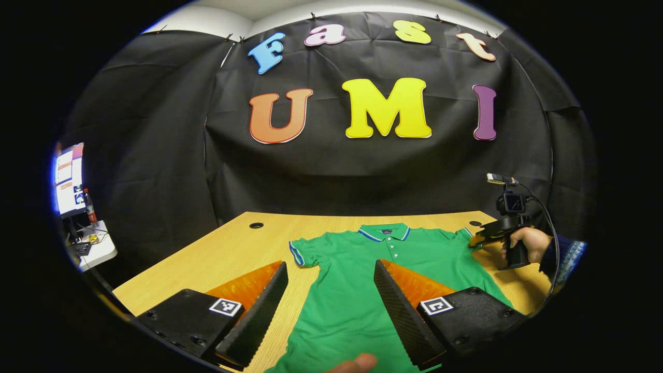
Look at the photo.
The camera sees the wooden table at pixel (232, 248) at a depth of 36.9cm.
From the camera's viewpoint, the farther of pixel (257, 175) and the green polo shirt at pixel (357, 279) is pixel (257, 175).
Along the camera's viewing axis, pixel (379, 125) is 56.1cm out.
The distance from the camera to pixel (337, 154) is 60.8cm.
